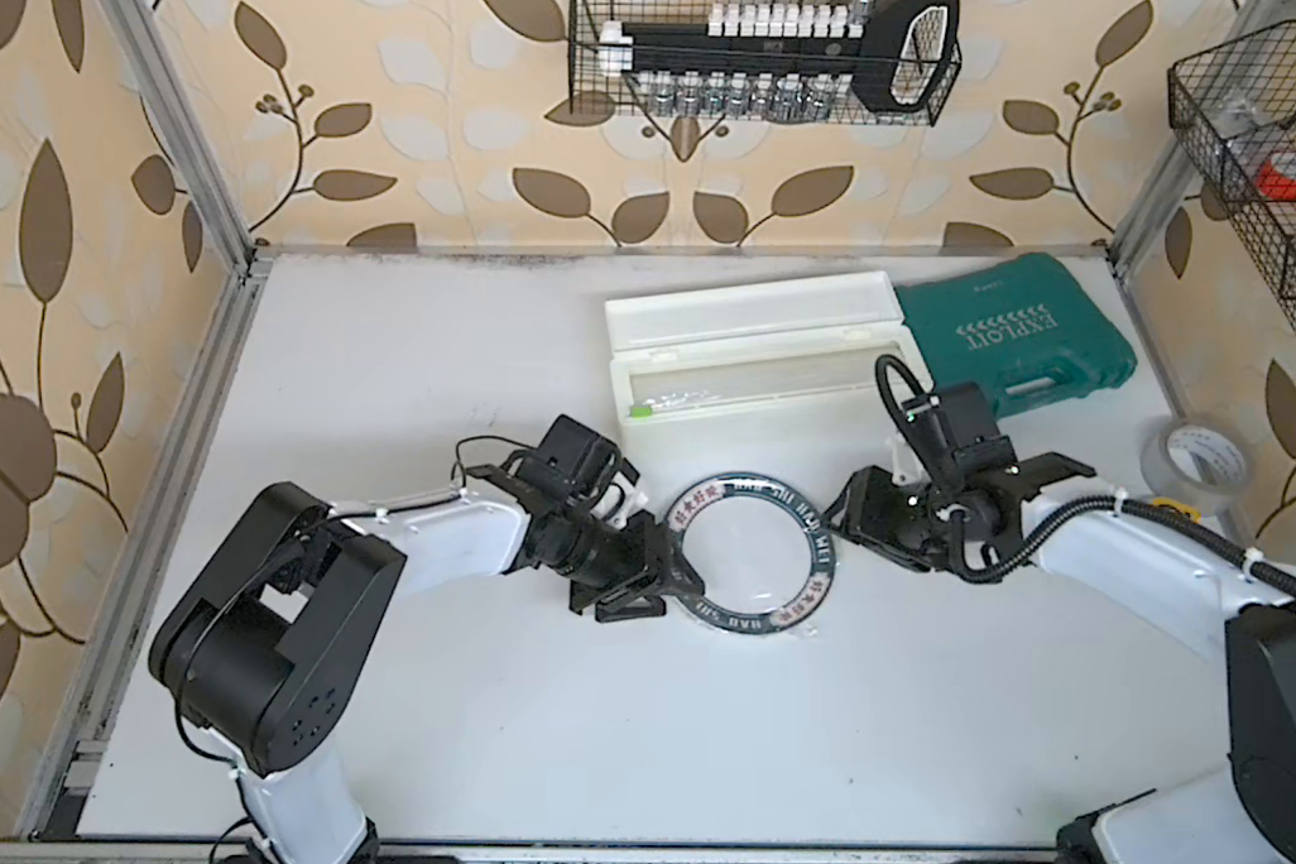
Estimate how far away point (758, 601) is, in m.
0.917
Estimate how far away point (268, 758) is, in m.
0.472
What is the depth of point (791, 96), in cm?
88.9
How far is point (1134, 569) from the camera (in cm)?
55.6
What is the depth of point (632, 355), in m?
1.028
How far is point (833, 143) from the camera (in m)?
1.137
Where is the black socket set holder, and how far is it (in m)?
(897, 48), 0.855 m
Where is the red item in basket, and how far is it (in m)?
(1271, 183), 0.823 m
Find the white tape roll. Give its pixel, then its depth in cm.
(1189, 462), 102.5 cm
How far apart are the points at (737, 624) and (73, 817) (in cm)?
61.0
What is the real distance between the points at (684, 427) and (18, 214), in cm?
66.3
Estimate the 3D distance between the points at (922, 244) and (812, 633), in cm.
59.4
